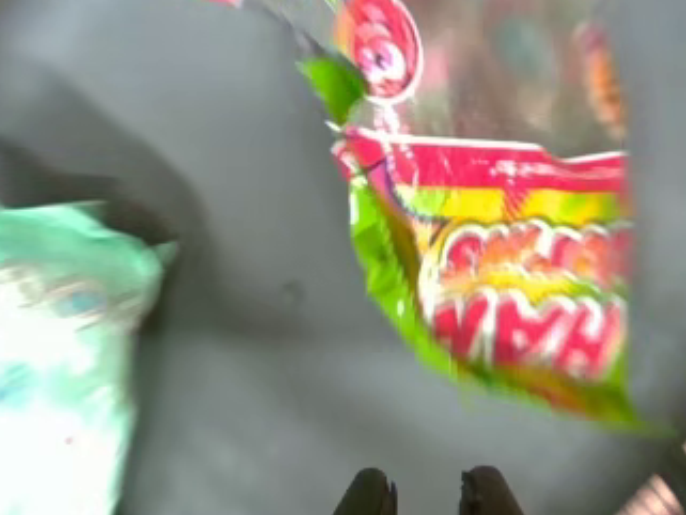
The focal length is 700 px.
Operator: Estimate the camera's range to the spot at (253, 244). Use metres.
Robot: I'd estimate 0.216m.
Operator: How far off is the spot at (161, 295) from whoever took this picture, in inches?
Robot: Somewhere near 8.7in.
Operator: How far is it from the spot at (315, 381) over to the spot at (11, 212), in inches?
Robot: Around 3.8in.
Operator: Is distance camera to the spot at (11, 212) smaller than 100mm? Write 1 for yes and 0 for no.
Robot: 0
